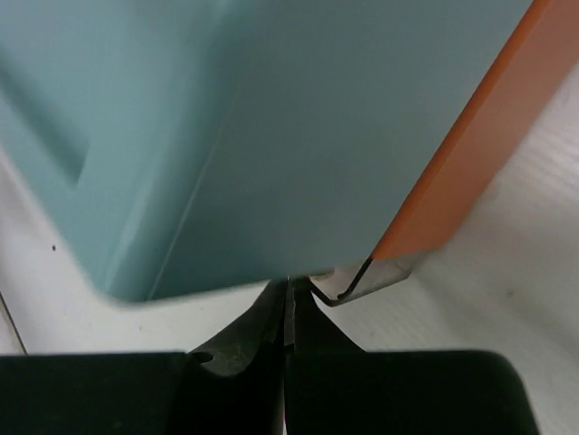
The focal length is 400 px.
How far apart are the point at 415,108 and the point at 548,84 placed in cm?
8.7

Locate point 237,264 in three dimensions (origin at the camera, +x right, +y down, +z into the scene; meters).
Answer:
(-0.008, 0.007, 0.062)

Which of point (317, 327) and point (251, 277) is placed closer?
point (251, 277)

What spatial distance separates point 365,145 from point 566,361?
13.5cm

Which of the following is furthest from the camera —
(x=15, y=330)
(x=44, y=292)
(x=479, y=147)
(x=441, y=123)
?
(x=15, y=330)

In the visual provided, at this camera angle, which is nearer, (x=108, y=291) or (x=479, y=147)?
(x=108, y=291)

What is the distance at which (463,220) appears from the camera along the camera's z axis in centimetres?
16.0

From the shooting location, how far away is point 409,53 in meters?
0.06

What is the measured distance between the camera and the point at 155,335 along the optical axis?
11.50 inches

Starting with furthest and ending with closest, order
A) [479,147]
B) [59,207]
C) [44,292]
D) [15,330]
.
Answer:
1. [15,330]
2. [44,292]
3. [479,147]
4. [59,207]

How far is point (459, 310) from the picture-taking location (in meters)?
0.17

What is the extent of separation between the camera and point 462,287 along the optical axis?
165 mm

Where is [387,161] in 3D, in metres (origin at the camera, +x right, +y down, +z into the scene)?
(0.019, -0.011, 0.077)

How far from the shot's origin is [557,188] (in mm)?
145

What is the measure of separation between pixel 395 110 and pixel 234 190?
0.03 meters

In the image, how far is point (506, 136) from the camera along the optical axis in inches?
5.05

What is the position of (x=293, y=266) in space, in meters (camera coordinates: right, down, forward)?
(0.001, 0.009, 0.077)

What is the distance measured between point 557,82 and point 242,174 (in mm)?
138

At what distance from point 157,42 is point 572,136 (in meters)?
0.15

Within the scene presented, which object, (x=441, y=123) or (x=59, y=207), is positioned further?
(x=441, y=123)

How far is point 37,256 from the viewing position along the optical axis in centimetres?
40.9

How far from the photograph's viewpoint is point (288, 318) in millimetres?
98

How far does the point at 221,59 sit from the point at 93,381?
1.24 inches
